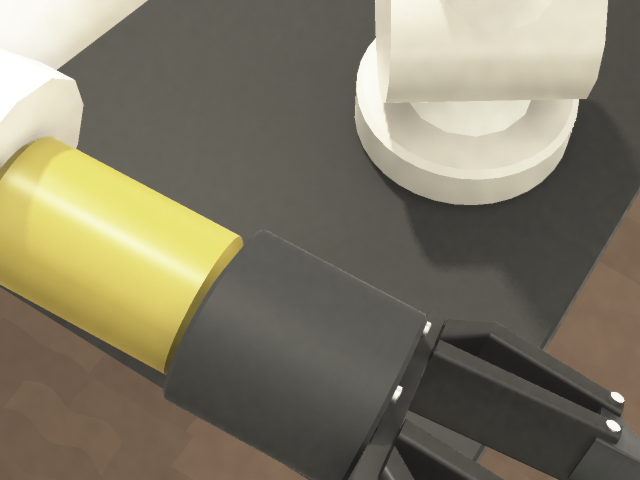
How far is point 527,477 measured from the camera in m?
1.562

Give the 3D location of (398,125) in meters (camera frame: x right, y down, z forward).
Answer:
(0.046, -0.068, 0.663)

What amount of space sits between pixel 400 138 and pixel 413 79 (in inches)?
2.69

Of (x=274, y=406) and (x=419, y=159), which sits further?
(x=419, y=159)

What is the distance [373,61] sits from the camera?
68.8 centimetres

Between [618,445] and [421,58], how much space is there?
0.305 metres

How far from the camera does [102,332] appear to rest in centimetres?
30.9

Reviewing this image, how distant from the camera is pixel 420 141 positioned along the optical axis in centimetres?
65.7

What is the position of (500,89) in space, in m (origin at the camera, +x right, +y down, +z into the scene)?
(0.098, -0.082, 0.607)

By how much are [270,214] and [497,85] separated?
0.519ft

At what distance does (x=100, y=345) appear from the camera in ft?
2.124

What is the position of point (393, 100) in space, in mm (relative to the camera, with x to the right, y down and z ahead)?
(40, -77, 615)

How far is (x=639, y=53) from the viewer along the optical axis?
0.740 m

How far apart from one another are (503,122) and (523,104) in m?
0.016

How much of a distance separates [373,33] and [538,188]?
15.8 centimetres

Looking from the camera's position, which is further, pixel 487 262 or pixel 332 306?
pixel 487 262

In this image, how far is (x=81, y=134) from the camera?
0.700m

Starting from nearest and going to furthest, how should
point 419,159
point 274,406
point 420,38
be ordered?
point 274,406 → point 420,38 → point 419,159

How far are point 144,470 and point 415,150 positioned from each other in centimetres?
102.6

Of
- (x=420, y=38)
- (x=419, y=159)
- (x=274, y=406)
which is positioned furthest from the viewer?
(x=419, y=159)

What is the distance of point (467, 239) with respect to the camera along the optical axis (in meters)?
0.663

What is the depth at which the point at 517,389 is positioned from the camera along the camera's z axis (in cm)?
32.3
